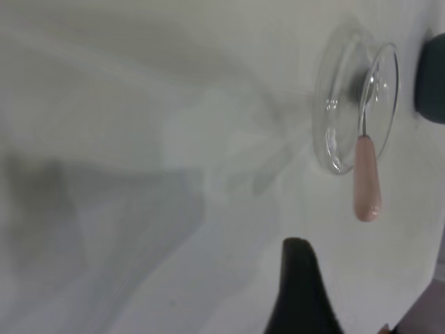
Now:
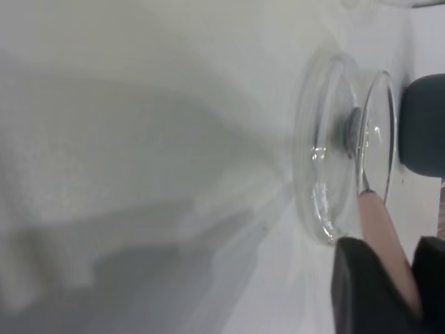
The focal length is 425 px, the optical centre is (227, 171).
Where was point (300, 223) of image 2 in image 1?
[314, 157]
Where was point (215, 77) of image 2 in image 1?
[259, 57]
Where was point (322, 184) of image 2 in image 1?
[333, 129]
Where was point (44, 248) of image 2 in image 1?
[169, 159]
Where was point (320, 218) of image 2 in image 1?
[330, 154]
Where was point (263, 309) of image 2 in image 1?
[283, 213]
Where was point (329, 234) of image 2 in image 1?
[337, 167]
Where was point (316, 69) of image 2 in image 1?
[335, 39]
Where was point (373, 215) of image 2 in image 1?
[362, 152]
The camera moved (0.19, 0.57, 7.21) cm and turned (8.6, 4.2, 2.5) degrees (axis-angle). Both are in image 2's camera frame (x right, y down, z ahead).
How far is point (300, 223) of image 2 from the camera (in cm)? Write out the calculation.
In image 1: (314, 157)
Lens distortion: small
With the camera's turn undone = (314, 157) rotated by (-8.6, -4.2, -2.5) degrees = (283, 218)
Parallax in x = 283 - 300 = -17 px
Pixels from centre = 283 - 227 = 56 px
Depth = (focal length × move right - pixels from centre × move ahead) / parallax = (425 × 0.19 - 56 × 7.21) / (-17) = (80.75 - 403.76) / (-17) = -323.01 / (-17) = 19.0 cm
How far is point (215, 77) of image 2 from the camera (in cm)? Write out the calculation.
In image 1: (259, 57)
Lens distortion: small
With the camera's turn undone = (259, 57) rotated by (-8.6, -4.2, -2.5) degrees = (224, 123)
Parallax in y = 123 - 77 = 46 px
Pixels from centre = 123 - 171 = -48 px
Depth = (focal length × move down - pixels from centre × move ahead) / parallax = (425 × 0.57 - (-48) × 7.21) / 46 = (242.25 - (-346.08)) / 46 = 588.33 / 46 = 12.8 cm
